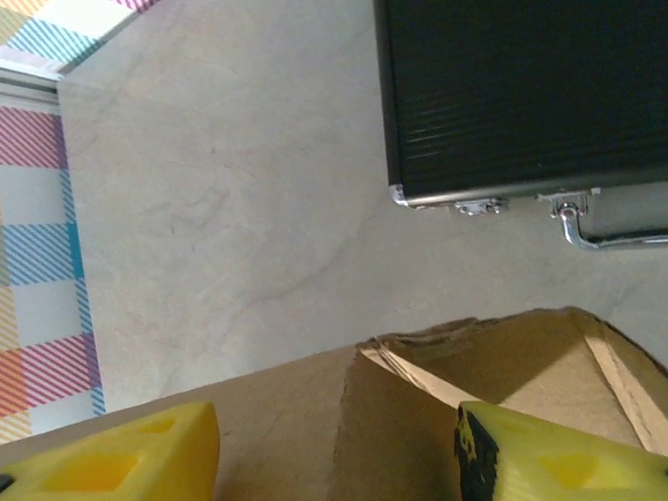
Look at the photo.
Prompt: Turned upside down by a half turn, would the image show the black case at (553, 84) in its left half?
A: no
B: yes
Response: B

Prompt: Which direction, left or right, do you sweep the metal handle at (568, 211) to get it closer to the gripper, as the camera sees it?
A: right
B: left
Response: B

